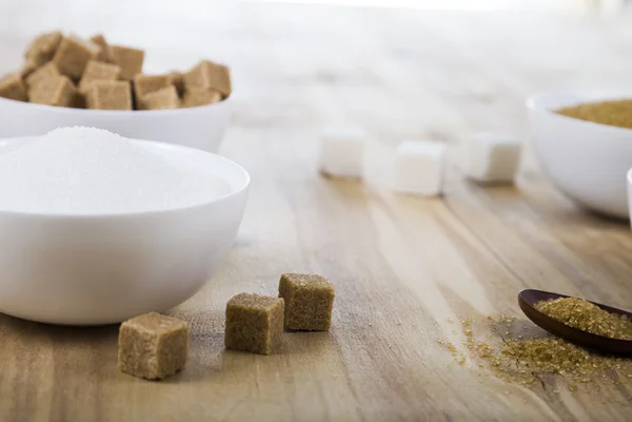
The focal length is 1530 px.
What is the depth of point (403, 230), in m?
0.517
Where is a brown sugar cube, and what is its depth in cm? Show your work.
Pixel: (153, 346)
Endpoints: (118, 355), (189, 336)
Span in the image = √((189 − 118)² + (355 − 336)²) = 73 px
Physical span ≈ 1.8 cm
Depth = focal length × physical span / span in the image = 1530 × 1.8 / 73 = 37.7 cm
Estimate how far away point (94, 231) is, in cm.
37.2
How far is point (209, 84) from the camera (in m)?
0.506
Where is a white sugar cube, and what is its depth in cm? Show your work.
Pixel: (419, 167)
Endpoints: (415, 194), (423, 140)
Span in the image = √((423 − 415)² + (194 − 140)²) = 55 px
Physical span ≈ 2.0 cm
Depth = focal length × physical span / span in the image = 1530 × 2.0 / 55 = 55.6 cm
